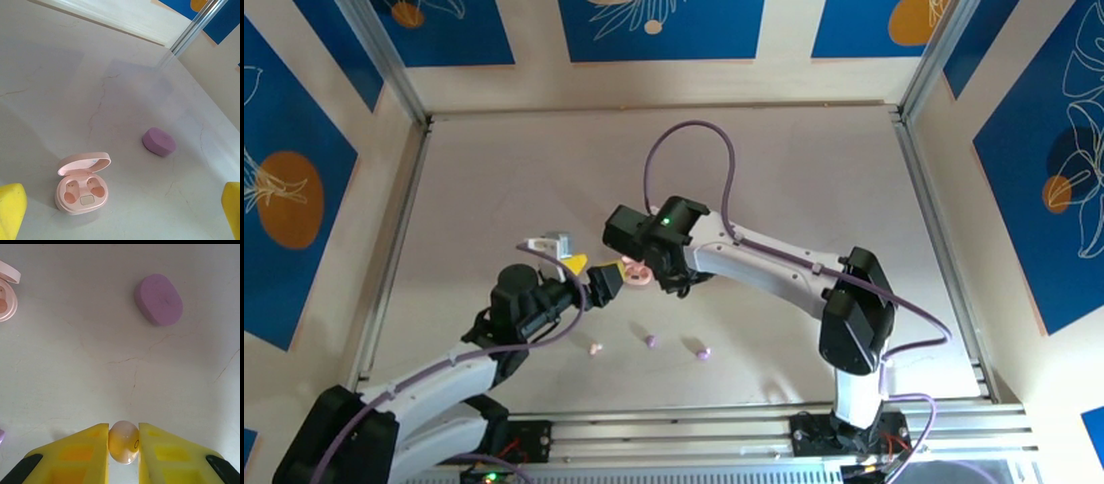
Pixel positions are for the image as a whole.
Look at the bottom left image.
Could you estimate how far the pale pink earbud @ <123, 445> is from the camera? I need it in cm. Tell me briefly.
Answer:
The pale pink earbud @ <123, 445> sits 8.4 centimetres from the camera.
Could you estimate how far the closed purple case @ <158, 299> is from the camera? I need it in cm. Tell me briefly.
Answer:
The closed purple case @ <158, 299> sits 21.2 centimetres from the camera.
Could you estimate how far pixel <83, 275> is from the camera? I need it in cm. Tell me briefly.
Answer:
Pixel <83, 275> sits 21.0 centimetres from the camera.
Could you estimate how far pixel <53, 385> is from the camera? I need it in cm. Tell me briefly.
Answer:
Pixel <53, 385> sits 21.6 centimetres from the camera.
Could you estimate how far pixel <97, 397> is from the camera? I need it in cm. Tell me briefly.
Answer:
Pixel <97, 397> sits 23.3 centimetres from the camera.
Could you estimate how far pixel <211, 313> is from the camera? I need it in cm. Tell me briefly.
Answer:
Pixel <211, 313> sits 26.3 centimetres from the camera.
